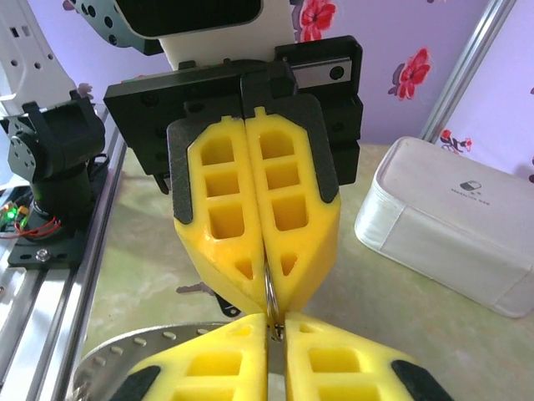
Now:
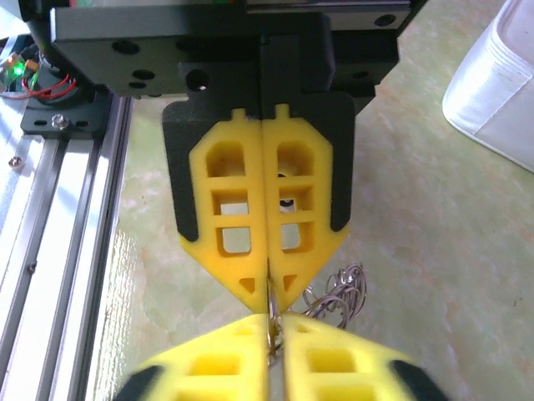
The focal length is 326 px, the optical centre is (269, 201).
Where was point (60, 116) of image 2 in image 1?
[44, 250]
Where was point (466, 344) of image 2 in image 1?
out of view
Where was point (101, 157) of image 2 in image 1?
[75, 283]
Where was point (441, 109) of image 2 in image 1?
[354, 231]
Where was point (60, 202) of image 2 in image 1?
[34, 324]
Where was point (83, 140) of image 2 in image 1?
[60, 270]
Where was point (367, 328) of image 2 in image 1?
out of view
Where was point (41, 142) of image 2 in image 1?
[23, 273]
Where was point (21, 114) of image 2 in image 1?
[8, 251]
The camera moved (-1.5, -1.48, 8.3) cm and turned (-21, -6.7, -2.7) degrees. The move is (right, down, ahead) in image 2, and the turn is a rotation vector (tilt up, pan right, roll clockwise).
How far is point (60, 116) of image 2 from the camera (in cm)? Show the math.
Same point in image 1: (44, 250)
Lens distortion: small
Corrected for the turn = (44, 250) rotated by (21, 6.7, 2.7) degrees = (94, 120)
Parallax in x = 94 - 60 = 34 px
Pixels from centre = 94 - 269 = -175 px
Depth = (focal length * move right - pixels from centre * move ahead) / parallax = (326 * (-1.5) - (-175) * 8.3) / 34 = (-489 - (-1452.5)) / 34 = 963.5 / 34 = 28.3 cm
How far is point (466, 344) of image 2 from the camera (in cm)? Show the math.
Same point in image 1: out of view, so can't triangulate
Depth by eye ≈ 25.1 cm
